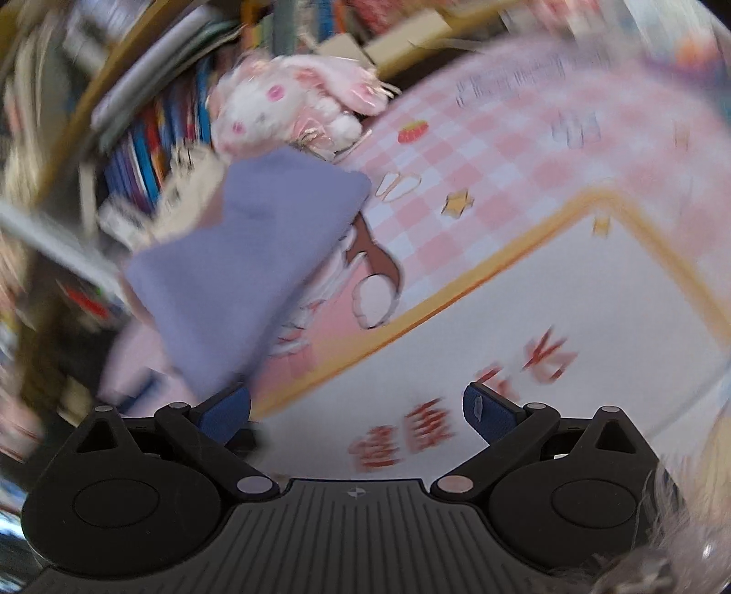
Q: Tell me which of the surface at (116,219) and the surface at (551,375) is more distant from the lens.
A. the surface at (551,375) B. the surface at (116,219)
A: B.
Q: Of the two, the surface at (541,342) and the surface at (364,97), which one is farther back?
A. the surface at (541,342) B. the surface at (364,97)
A: B.
Q: Looking at this photo, what's the depth of the surface at (553,119)?
A. 222 mm B. 68 mm C. 123 mm
A: A.
Q: quick q: the surface at (633,298) under 60 mm from the cam?
A. No B. Yes
A: A.
Q: Camera-to-surface at (176,322) range?
A. 451 mm B. 98 mm C. 163 mm D. 271 mm
A: D.
Q: Estimate the real-world distance between the surface at (553,119) and the surface at (176,322).
A. 180 mm B. 371 mm
A: B.
